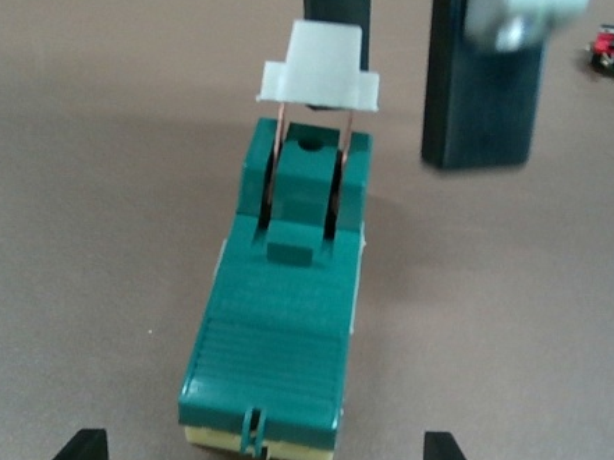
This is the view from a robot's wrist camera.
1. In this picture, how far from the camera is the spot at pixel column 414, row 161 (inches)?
10.1 in
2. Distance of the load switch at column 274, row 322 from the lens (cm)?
15.6 cm
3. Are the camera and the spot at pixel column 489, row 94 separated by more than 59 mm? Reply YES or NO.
YES
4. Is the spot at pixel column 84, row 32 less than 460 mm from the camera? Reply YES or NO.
YES
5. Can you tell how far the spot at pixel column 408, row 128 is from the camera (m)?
0.273 m
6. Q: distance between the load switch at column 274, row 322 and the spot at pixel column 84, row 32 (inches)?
9.6 in
